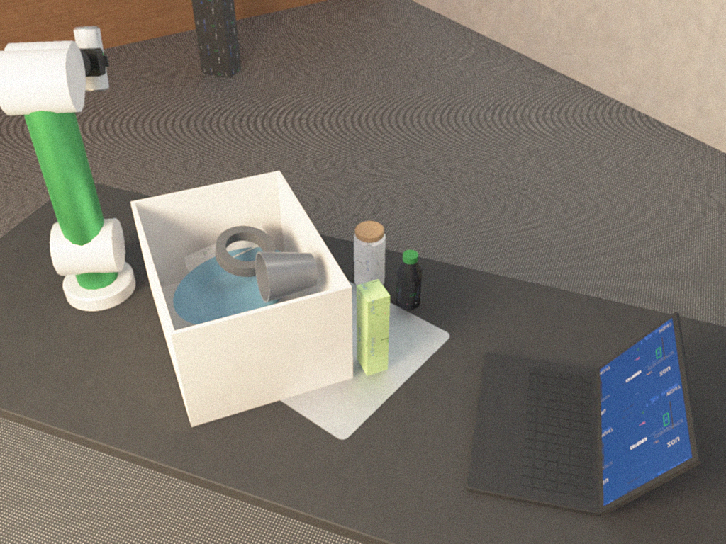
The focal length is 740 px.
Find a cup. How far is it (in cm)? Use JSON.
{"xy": [284, 273], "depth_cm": 126.1}
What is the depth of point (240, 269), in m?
1.361
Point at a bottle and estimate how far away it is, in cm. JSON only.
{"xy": [409, 281], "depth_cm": 145.9}
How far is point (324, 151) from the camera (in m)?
3.448
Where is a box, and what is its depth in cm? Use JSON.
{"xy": [372, 326], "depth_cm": 129.1}
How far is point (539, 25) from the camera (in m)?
4.138
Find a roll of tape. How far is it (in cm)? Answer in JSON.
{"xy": [241, 236], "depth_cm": 142.6}
